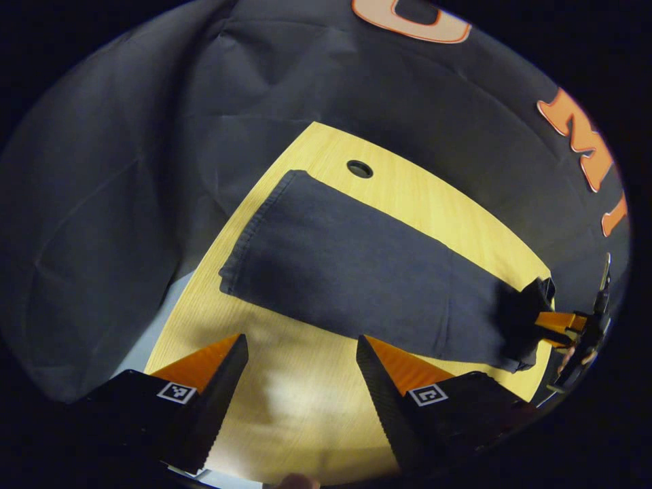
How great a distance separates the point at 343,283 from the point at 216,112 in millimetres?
586

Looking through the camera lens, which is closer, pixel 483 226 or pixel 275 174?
pixel 275 174

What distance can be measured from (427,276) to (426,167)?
387 mm

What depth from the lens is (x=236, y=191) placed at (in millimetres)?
686

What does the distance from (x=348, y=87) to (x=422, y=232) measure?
1.458ft

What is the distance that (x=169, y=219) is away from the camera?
56.2cm

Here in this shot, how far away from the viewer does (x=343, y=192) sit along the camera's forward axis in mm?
336

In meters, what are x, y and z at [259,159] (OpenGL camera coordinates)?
(-0.202, 0.308, -0.615)

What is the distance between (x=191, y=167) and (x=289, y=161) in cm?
40.8

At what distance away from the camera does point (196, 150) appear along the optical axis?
496mm

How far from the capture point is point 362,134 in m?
0.527

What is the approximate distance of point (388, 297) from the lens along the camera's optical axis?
25.8 centimetres

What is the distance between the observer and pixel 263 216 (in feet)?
0.840

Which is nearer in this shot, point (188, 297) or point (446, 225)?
point (188, 297)

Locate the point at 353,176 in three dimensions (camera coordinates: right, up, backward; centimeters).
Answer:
(5.1, 13.8, -37.3)

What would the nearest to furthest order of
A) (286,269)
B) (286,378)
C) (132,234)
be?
(286,378), (286,269), (132,234)

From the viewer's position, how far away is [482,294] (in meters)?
0.325

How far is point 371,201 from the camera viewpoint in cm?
35.0

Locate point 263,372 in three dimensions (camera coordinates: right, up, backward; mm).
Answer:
(-57, -140, -169)

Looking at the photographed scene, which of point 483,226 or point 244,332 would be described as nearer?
point 244,332

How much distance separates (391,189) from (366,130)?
0.862 ft

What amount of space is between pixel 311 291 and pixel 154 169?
0.500 meters

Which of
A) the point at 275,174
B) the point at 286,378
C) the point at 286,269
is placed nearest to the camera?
the point at 286,378
